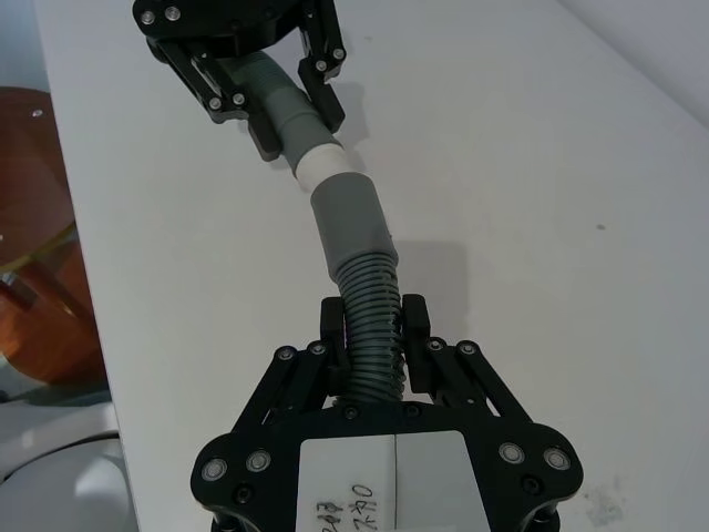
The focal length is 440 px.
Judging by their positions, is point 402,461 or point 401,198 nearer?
point 402,461

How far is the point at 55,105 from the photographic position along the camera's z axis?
33.3cm

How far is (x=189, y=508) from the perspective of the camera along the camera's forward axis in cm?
20.6

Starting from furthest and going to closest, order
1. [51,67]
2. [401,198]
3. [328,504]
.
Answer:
[51,67] → [401,198] → [328,504]

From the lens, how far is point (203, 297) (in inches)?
10.09

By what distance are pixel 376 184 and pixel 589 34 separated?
23.5cm

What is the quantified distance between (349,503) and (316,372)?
0.052m

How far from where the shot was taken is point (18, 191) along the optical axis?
734 millimetres

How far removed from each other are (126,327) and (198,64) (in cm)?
15.5

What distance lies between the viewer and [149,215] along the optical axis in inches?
11.19

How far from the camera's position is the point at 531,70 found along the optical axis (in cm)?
33.8

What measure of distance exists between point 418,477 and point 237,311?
175 millimetres

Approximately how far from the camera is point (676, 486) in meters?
0.205

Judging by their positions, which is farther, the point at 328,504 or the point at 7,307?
the point at 7,307

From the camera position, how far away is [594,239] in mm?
267

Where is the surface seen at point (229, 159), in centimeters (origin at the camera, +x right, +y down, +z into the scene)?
(-8.9, -7.5, 30.4)

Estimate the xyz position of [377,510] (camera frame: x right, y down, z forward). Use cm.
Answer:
(0.4, 5.3, 9.3)

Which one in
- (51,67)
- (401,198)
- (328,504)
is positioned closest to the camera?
(328,504)

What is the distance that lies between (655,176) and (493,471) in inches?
10.77

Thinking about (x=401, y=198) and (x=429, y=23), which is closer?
(x=401, y=198)

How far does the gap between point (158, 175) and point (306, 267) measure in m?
0.129

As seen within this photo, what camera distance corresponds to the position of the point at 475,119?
12.43 inches

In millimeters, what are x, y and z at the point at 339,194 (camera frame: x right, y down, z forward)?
(-7, -29, 175)
